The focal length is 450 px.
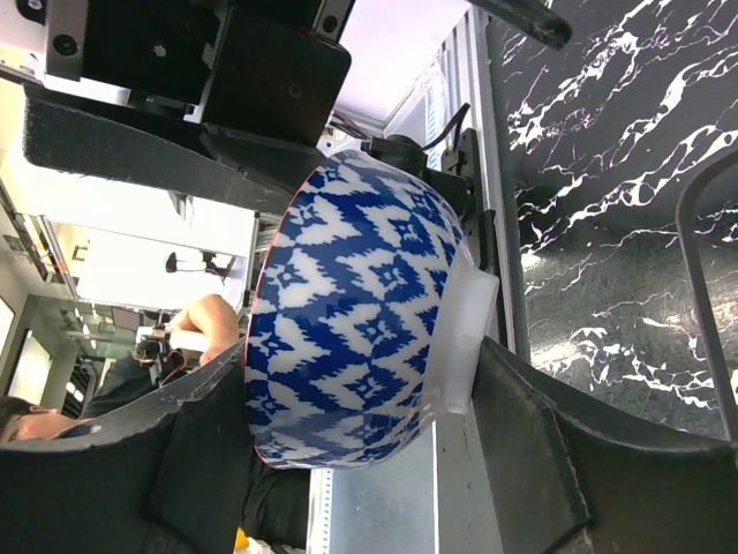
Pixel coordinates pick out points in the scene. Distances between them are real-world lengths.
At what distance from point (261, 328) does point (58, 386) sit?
5.479 metres

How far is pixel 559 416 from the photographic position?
0.260 ft

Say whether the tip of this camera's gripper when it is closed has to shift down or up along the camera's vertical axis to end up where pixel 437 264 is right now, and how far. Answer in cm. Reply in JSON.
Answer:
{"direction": "up", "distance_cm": 2.4}

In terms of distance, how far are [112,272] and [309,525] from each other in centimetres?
276.8

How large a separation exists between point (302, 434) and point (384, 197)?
7.1 centimetres

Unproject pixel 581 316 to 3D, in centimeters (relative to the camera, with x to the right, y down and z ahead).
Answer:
(17.8, 3.0, 38.4)

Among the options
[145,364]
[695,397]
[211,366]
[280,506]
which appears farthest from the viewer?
[145,364]

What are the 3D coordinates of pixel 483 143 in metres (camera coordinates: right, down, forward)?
(0.132, -0.166, 0.542)

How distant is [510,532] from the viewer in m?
0.100

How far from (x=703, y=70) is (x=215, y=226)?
231.6cm

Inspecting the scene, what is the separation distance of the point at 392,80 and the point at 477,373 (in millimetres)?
753

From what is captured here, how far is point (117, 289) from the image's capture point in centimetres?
303.0

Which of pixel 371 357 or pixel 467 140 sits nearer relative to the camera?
pixel 371 357

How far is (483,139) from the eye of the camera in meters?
0.544

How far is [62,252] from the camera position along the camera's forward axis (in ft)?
9.144

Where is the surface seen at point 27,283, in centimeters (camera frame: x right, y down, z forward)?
(-319.4, 1.3, 411.6)

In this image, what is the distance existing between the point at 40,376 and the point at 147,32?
5.389 m

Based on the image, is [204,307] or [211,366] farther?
[204,307]

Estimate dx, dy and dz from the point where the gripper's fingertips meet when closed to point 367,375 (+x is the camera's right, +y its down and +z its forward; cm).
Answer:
(0.0, 0.5, -3.1)

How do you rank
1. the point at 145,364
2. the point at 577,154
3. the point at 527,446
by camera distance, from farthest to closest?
1. the point at 145,364
2. the point at 577,154
3. the point at 527,446

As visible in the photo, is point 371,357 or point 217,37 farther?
point 217,37

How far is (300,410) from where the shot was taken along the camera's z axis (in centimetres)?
12.0

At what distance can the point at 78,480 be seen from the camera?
51mm

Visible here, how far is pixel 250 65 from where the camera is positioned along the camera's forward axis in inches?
6.02

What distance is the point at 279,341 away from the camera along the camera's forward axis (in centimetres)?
11.5

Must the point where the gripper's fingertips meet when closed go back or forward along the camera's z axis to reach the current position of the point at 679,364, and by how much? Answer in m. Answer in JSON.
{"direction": "forward", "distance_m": 0.155}

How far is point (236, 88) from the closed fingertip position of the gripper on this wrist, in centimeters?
9.8
